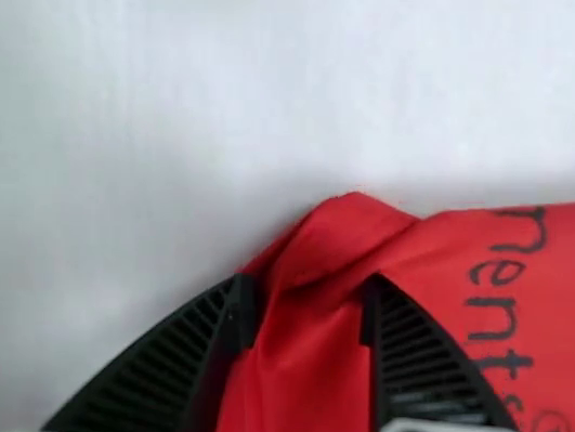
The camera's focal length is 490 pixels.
Say the depth of the point at (x=242, y=197). (Unit: centimetres)
Answer: 13.1 centimeters.
Under 30 centimeters from the camera, the point at (x=277, y=109)? True or false?
Answer: True.
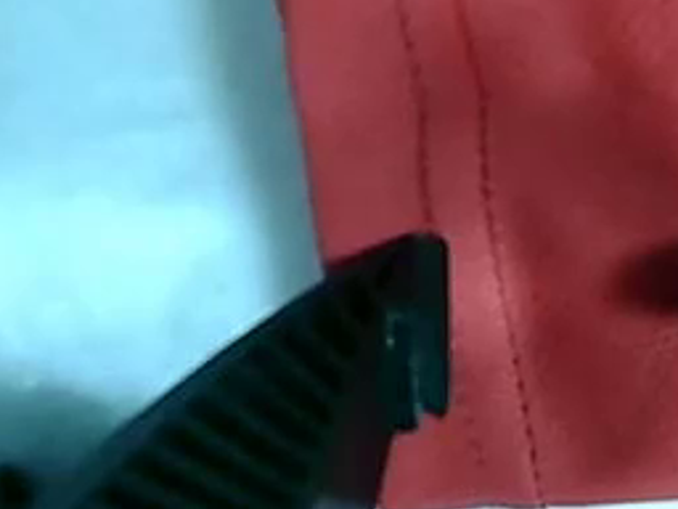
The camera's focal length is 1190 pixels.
Say the depth of the point at (x=454, y=181). (Unit: centimetres)
Answer: 12.9 centimeters.
Under 30 centimeters from the camera, the point at (x=560, y=41)? True or false?
Answer: True.
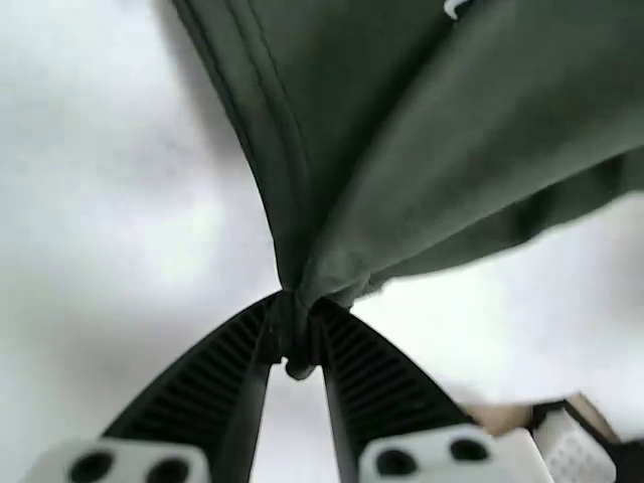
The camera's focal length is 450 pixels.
Say the depth of the point at (x=24, y=258). (Unit: centimetres)
Answer: 21.1 centimeters.
Under 54 centimeters from the camera, the point at (x=491, y=274)? True or false?
Answer: True.
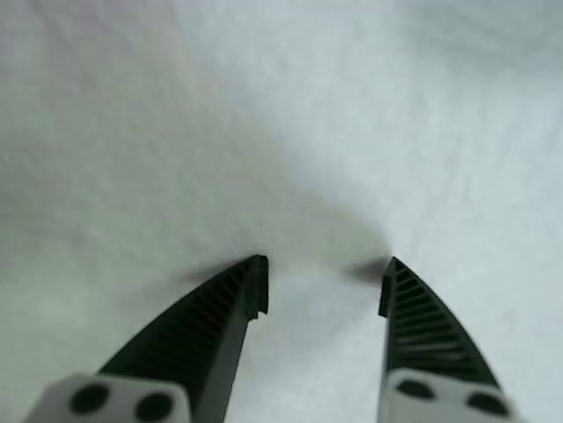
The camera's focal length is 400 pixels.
Say the depth of the point at (x=287, y=366). (Unit: centimetres)
Answer: 12.9 centimeters.
Under 8 centimeters from the camera, the point at (x=22, y=72)? True or false?
Answer: False.
